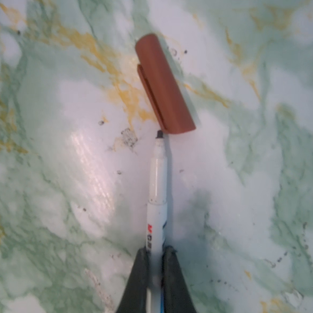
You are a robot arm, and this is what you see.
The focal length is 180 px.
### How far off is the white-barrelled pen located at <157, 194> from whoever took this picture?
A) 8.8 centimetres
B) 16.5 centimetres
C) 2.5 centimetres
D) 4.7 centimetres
A)

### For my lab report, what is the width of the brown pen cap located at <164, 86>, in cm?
1.4 centimetres.

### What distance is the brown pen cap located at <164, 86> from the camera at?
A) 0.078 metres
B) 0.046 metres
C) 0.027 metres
A)

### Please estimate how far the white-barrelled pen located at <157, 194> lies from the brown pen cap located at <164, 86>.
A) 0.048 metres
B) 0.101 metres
A)

